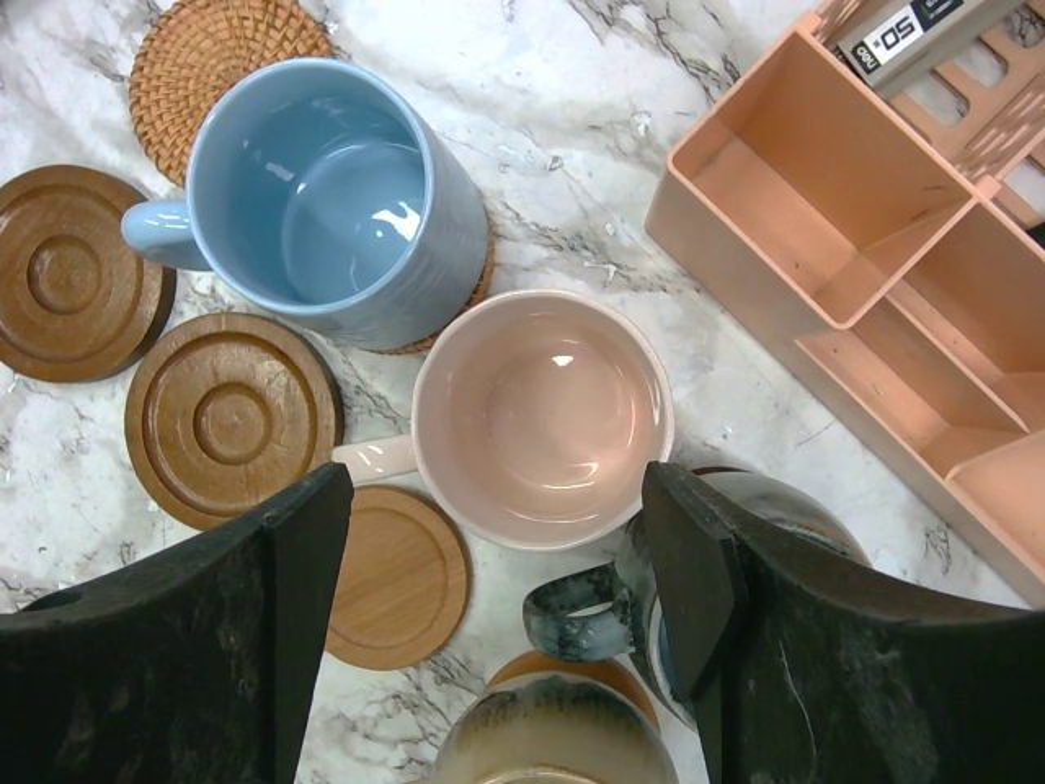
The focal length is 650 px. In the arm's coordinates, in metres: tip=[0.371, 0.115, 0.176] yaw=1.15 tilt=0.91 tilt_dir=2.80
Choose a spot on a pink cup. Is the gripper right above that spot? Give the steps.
Pink cup: pixel (539, 417)
Going straight down, the gripper lands at: (536, 442)
Gap right in the picture ≈ 0.001 m
Gap up in the picture ≈ 0.012 m
Picture right, in the arm's axes = (cos(yaw), sin(yaw)) = (cos(1.15), sin(1.15)) = (0.408, 0.913)
Picture up, in the arm's axes = (-sin(yaw), cos(yaw)) = (-0.913, 0.408)
Move = gap right × picture right + gap up × picture up = 0.001 × (0.408, 0.913) + 0.012 × (-0.913, 0.408) = (-0.011, 0.006) m
Goal = tip + move = (0.371, 0.115) + (-0.011, 0.006) = (0.360, 0.121) m
Length of the move = √((-0.011)² + 0.006²) = 0.013 m
Lined up (within 0.02 m)? 0.013 < 0.02, so yes
